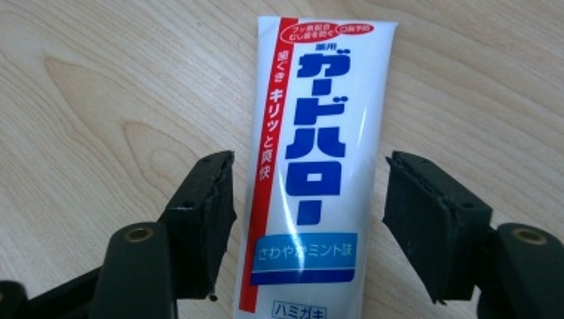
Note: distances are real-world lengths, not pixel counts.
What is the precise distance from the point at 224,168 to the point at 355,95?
0.202 feet

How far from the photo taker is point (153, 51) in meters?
0.153

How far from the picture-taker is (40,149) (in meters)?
0.145

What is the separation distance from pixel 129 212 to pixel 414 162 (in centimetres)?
11.3

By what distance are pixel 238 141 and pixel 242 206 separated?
2.8cm

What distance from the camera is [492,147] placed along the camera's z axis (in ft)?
0.433

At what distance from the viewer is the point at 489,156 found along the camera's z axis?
131mm

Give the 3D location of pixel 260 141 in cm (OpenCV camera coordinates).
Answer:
(-0.9, -0.7, 12.8)

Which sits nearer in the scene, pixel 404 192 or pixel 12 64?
pixel 404 192

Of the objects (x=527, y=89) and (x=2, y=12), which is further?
(x=2, y=12)

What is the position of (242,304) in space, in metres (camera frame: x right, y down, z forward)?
(-0.014, 0.052, 0.116)

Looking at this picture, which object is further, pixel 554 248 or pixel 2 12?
pixel 2 12

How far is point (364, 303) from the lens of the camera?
0.404 feet

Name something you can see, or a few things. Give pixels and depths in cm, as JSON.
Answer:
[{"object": "light wooden table", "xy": [80, 88], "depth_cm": 15.1}]

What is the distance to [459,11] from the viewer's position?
14.7cm

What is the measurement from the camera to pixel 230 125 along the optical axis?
142 millimetres

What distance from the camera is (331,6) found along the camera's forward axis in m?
0.152

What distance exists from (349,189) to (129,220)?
9.1 cm
